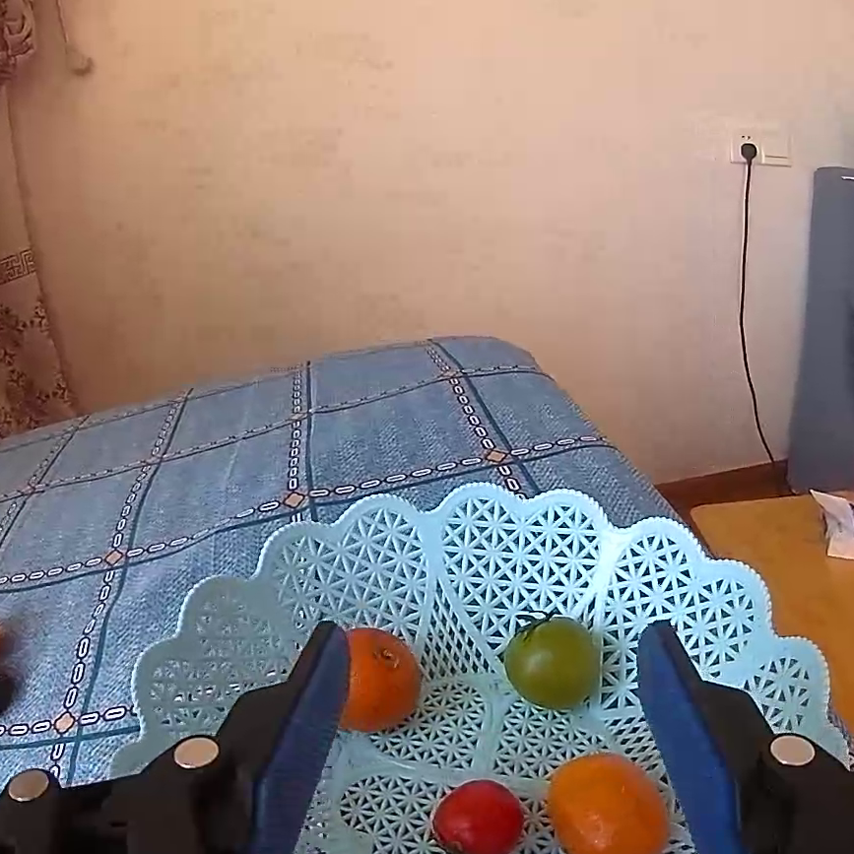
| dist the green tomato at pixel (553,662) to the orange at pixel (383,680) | 5.9 cm. |
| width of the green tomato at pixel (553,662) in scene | 3.7 cm. |
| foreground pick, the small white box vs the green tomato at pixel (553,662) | The green tomato. |
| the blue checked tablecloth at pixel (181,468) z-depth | 41.3 cm. |
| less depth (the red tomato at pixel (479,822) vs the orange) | The red tomato. |
